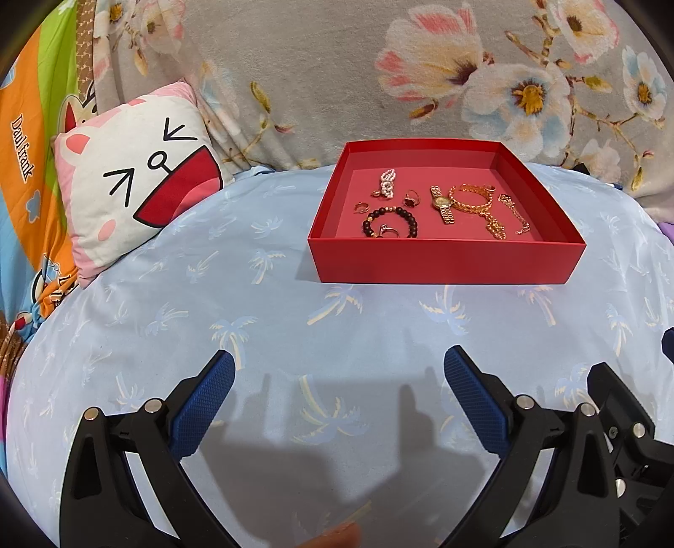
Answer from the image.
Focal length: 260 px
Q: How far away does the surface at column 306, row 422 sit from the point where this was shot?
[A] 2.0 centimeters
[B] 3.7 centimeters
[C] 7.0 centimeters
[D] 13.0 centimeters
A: D
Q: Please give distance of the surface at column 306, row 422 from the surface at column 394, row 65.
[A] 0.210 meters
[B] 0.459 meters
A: B
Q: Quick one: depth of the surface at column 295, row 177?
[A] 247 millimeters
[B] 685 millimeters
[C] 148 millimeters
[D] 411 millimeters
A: D
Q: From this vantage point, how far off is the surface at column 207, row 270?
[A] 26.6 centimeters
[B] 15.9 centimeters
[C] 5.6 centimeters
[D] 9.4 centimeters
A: A
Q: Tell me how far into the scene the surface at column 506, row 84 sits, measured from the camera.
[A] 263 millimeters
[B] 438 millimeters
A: A
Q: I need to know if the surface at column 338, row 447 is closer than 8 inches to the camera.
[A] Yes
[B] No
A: A
